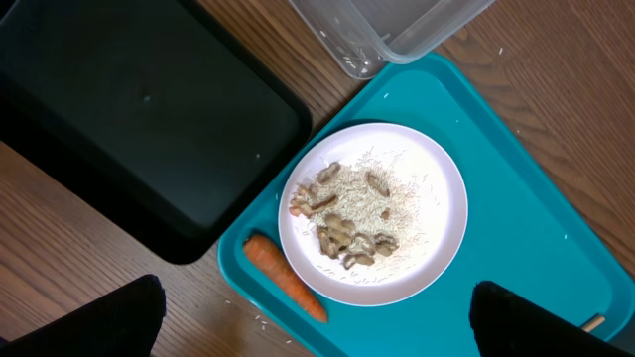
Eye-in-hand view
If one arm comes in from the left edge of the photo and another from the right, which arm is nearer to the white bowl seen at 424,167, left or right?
right
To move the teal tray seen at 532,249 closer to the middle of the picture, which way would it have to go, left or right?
left
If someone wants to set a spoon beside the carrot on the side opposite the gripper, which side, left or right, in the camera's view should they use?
left
